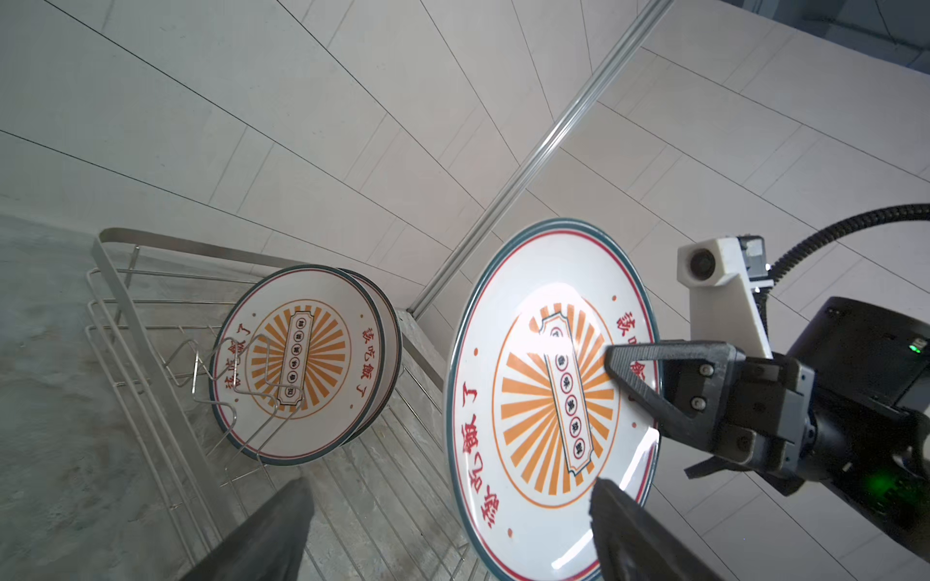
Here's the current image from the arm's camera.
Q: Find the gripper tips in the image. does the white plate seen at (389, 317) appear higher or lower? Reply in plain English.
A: The white plate seen at (389, 317) is higher in the image.
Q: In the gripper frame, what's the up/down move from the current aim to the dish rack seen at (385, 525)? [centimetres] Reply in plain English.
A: To bring the jaws onto the dish rack vertically in the wrist view, the gripper should travel 28 cm down.
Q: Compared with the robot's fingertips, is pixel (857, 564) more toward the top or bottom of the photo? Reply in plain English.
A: Pixel (857, 564) is closer to the bottom edge than the robot's fingertips.
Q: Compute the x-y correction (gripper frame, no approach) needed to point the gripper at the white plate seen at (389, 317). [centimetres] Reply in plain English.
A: The in-plane displacement from the gripper axis to the white plate seen at (389, 317) amounts to 6 cm left and 7 cm down.
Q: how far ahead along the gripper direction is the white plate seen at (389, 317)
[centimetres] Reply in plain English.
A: Along where the gripper points, the separation between its tips and the white plate seen at (389, 317) is 24 cm.
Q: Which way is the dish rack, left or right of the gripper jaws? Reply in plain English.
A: Horizontally, the dish rack is offset from the gripper to the left.
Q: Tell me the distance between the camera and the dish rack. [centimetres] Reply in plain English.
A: The dish rack sits 37 cm from the camera.
